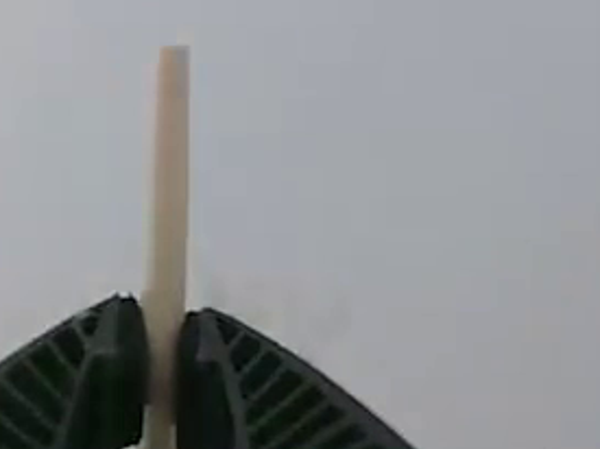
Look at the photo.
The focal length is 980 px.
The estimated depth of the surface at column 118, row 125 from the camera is 352 millimetres.
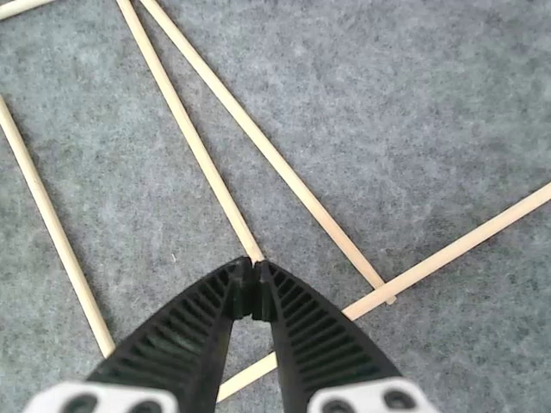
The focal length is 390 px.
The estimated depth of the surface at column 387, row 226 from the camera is 163 millimetres.
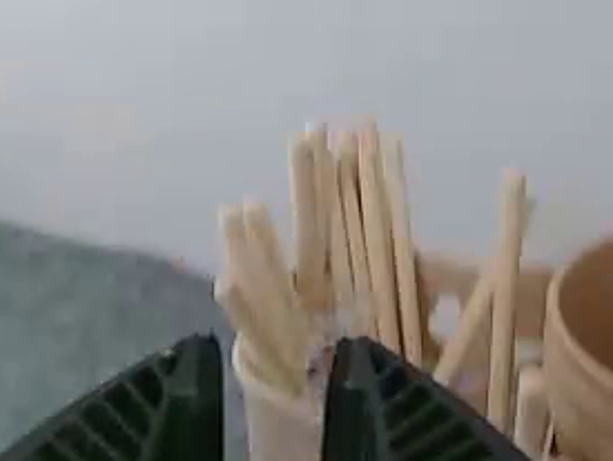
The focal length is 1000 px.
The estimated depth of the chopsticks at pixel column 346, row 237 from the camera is 263 millimetres.
